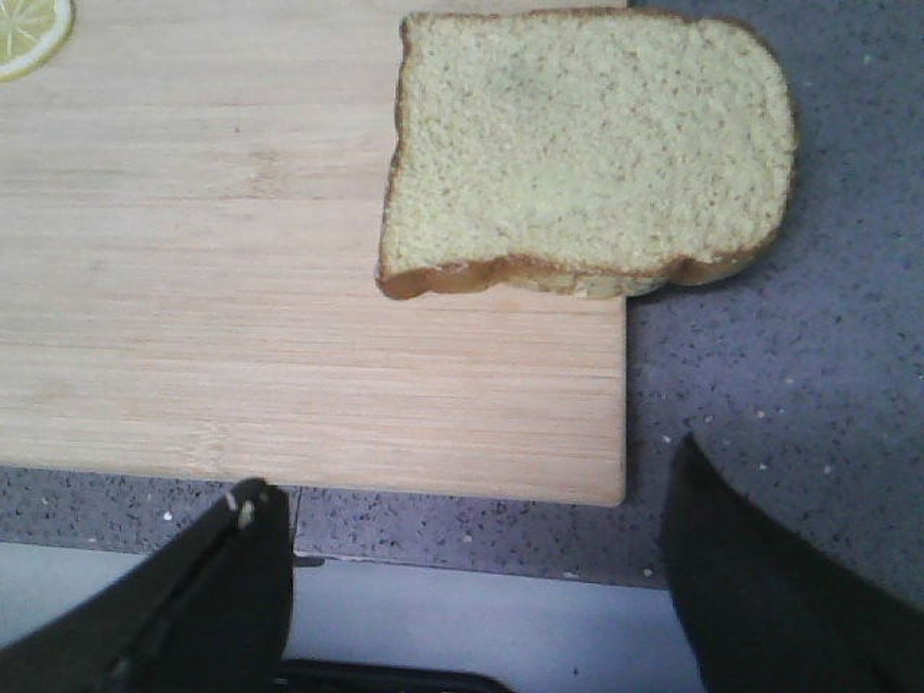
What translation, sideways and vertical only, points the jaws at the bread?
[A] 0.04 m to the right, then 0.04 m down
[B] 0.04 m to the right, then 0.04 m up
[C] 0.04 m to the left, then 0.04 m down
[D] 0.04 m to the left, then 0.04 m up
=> [B] 0.04 m to the right, then 0.04 m up
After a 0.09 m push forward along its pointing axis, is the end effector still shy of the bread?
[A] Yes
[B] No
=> [A] Yes
